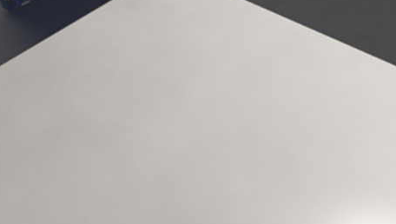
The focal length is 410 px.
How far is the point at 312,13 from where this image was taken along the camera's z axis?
1.986 m

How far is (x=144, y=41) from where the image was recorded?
0.312 meters

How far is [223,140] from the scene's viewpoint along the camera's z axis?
0.248 m

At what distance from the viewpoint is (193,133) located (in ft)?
0.822

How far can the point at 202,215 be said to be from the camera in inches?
8.35

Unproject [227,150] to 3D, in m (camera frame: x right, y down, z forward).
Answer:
(0.017, 0.023, 0.243)

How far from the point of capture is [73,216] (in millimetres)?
208

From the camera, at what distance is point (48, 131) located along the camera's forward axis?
9.73 inches

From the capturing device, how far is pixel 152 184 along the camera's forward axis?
22.4 cm

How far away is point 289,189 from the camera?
0.741 feet
